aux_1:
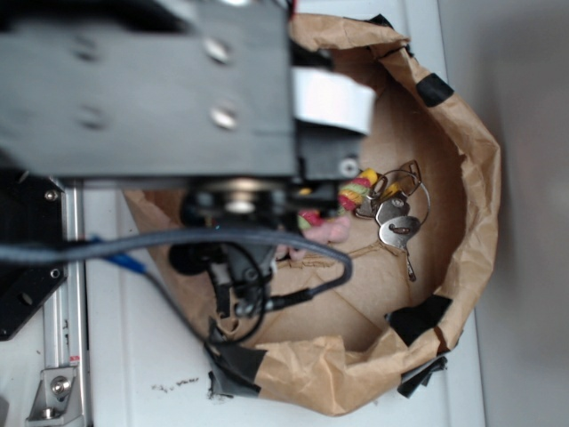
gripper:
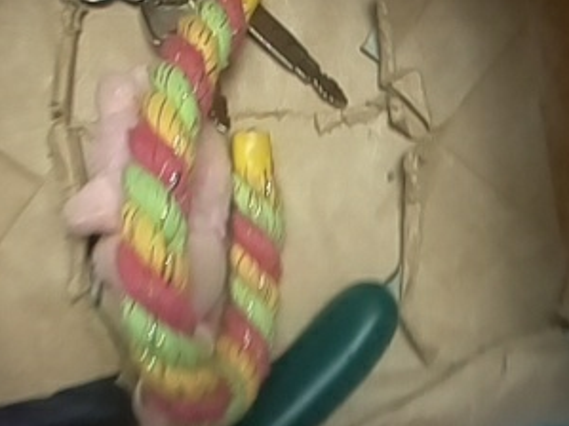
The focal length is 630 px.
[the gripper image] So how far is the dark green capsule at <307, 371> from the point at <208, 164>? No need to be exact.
Approx. 7 cm.

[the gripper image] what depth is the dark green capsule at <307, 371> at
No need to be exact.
Approx. 19 cm.

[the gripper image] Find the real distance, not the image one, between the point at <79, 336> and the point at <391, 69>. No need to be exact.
Approx. 13 cm.

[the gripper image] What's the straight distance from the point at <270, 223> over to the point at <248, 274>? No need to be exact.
Approx. 2 cm.

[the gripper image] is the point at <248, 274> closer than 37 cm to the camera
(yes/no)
Yes.

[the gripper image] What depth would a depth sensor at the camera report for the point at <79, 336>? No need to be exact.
Approx. 19 cm.

